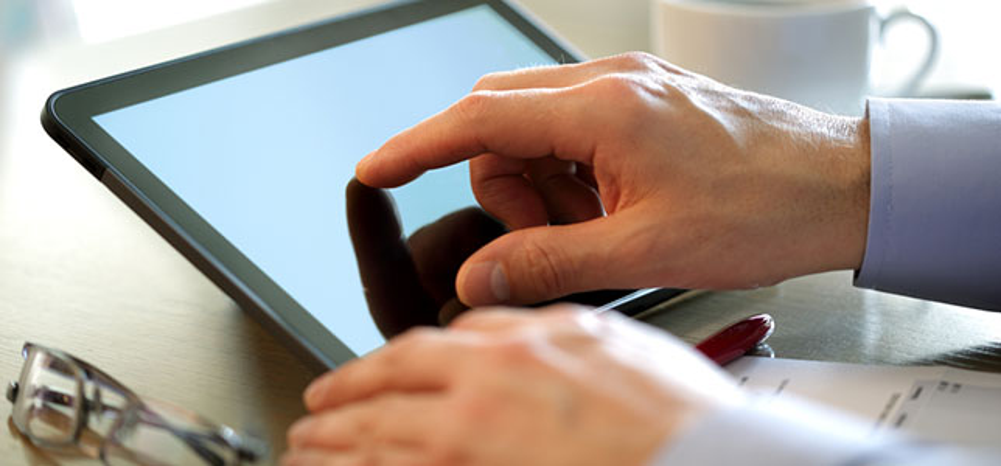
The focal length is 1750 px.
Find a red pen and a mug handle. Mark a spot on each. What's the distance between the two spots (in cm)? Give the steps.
Red pen: pixel (737, 339), depth ≈ 65.7 cm
Mug handle: pixel (928, 56), depth ≈ 90.7 cm
Gap in the image plane ≈ 18.7 cm
Depth gap = 90.7 - 65.7 = 25.0 cm
Straight-line distance = √(gap in the image plane² + depth gap²) = √(18.7² + 25.0²) = 31.2 cm
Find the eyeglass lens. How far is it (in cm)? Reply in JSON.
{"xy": [48, 399], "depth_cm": 64.2}
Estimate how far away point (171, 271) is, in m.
0.775
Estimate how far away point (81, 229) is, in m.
0.819
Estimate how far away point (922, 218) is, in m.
0.673
